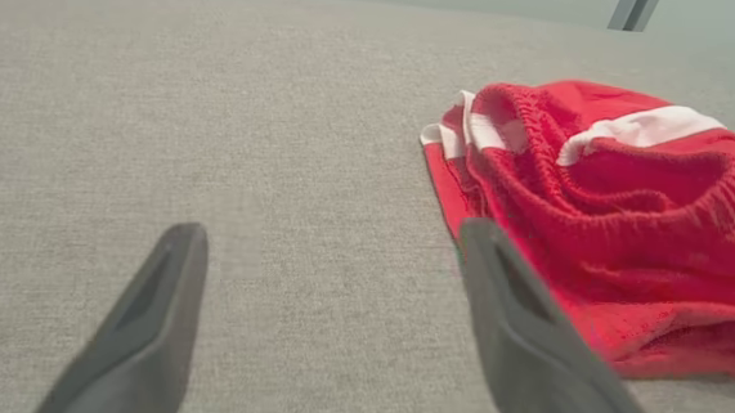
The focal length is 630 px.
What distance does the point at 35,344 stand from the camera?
0.646ft

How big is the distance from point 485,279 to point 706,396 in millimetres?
194

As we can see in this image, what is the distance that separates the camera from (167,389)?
82 millimetres

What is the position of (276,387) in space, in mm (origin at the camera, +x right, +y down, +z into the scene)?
(-29, 57, 205)

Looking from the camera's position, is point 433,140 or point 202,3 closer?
point 433,140

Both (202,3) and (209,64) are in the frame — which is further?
(202,3)

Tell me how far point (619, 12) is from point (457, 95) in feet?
2.076

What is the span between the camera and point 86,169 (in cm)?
25.7

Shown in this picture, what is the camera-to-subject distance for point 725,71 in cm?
49.6

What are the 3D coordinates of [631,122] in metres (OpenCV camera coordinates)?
(0.113, -0.036, 0.278)

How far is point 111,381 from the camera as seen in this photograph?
73 mm

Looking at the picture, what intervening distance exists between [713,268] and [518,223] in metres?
0.070

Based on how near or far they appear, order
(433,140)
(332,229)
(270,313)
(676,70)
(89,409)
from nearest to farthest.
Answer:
(89,409) → (270,313) → (332,229) → (433,140) → (676,70)

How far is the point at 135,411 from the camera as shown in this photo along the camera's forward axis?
2.95 inches

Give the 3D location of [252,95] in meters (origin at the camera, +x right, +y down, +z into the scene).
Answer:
(-0.060, -0.057, 0.324)

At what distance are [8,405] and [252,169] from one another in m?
0.132

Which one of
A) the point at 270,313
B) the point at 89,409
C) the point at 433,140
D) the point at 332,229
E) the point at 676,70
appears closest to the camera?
the point at 89,409

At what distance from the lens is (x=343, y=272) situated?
0.245 meters

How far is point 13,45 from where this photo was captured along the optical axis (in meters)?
0.323

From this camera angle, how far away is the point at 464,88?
14.72 inches

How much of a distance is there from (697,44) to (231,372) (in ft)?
1.655

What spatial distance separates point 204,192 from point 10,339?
90mm

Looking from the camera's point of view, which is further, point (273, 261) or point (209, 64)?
point (209, 64)
